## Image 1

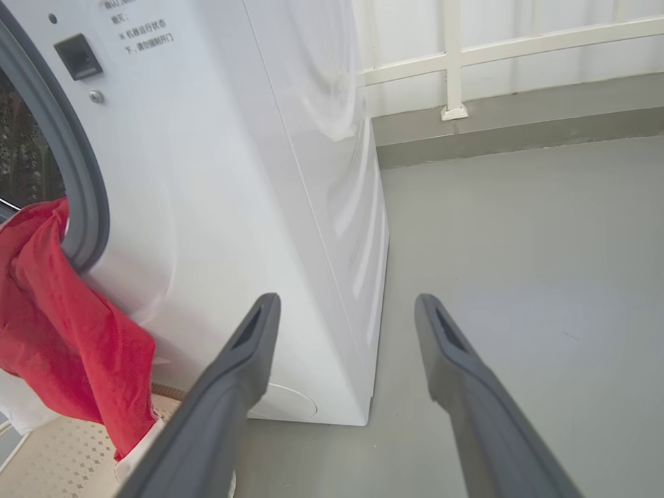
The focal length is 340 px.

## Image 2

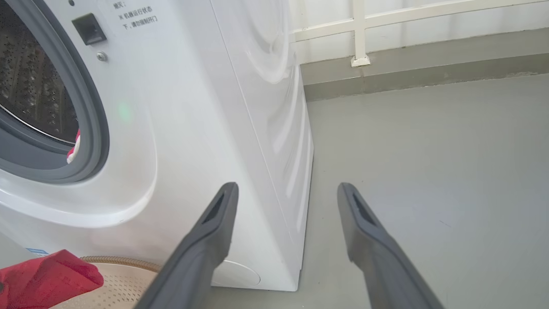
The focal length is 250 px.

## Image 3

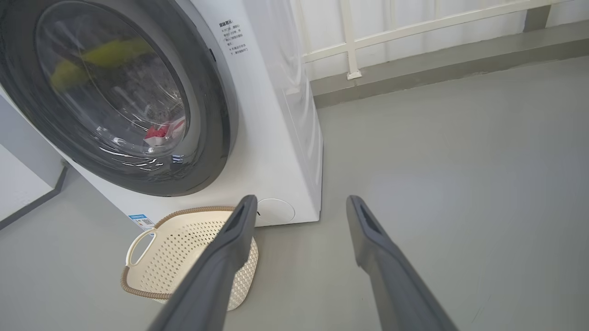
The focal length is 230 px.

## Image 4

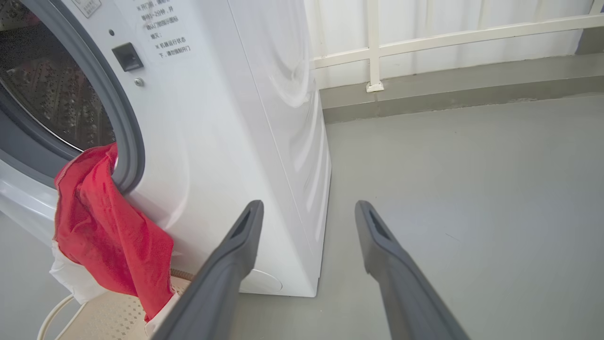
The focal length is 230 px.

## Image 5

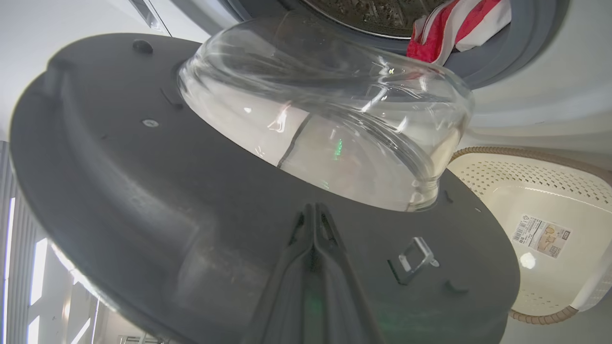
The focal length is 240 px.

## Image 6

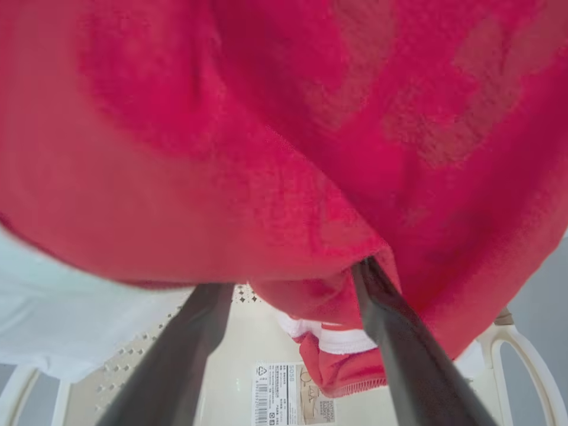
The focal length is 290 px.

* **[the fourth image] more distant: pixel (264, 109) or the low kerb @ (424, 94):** the low kerb @ (424, 94)
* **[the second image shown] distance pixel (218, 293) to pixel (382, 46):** 96 cm
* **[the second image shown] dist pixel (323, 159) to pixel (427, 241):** 31 cm
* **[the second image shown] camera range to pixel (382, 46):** 92 cm
